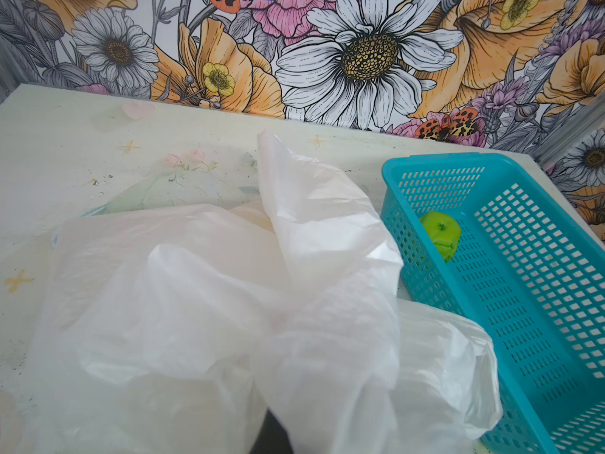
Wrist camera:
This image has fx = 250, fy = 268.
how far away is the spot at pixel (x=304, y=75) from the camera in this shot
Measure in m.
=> 0.491 m
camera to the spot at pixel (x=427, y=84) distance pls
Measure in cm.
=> 52.5 cm
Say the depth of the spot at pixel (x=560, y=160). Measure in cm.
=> 67.5 cm
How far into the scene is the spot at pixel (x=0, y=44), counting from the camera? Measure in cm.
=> 40.7 cm
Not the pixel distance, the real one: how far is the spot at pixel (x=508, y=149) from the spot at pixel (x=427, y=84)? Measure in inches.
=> 14.1 in
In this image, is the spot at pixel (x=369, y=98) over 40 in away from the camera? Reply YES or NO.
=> NO
